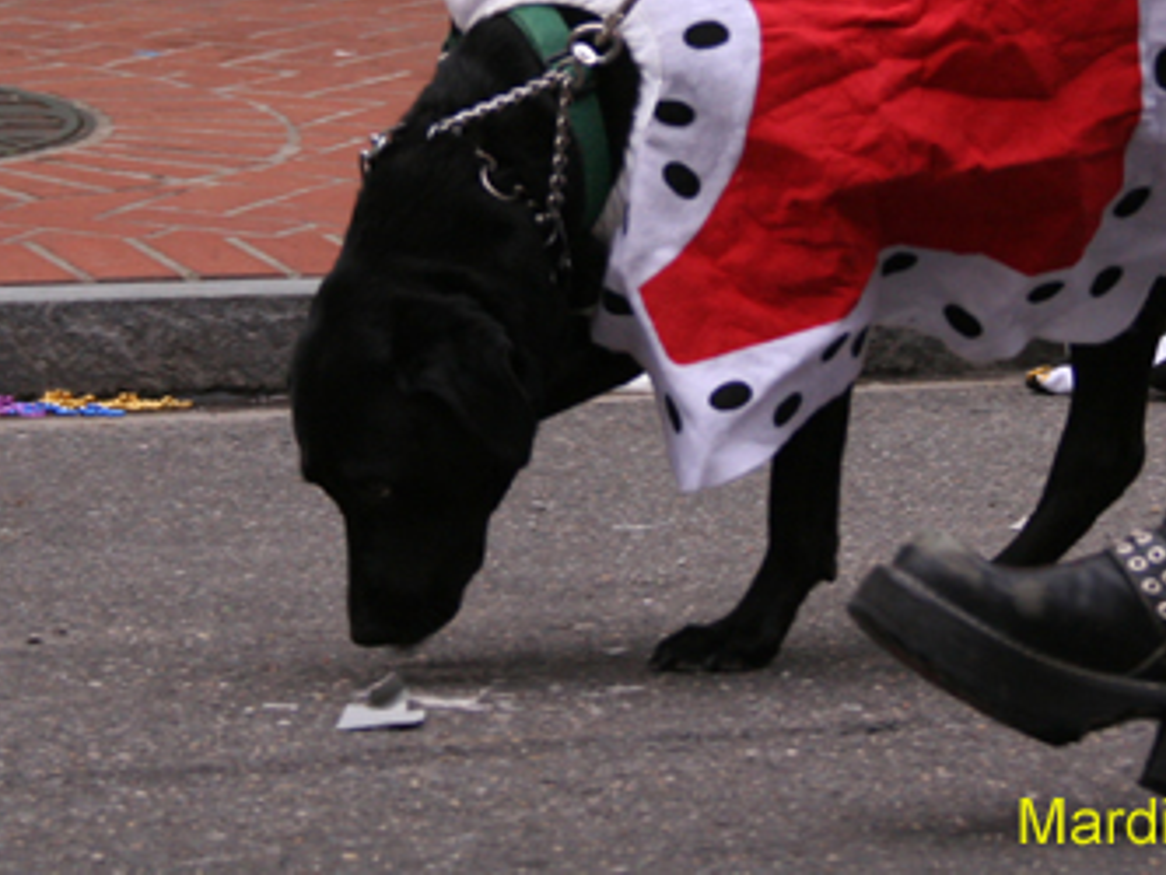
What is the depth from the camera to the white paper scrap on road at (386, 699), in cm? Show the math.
Edge pixels: (337, 716), (426, 716)
Real span across the line of sight: about 8.9 cm
Apparent span = 426 - 337 = 89 px
Focal length: about 5670 px
Depth = focal length * real span / apparent span = 5670 * 8.9 / 89 = 567.0 cm
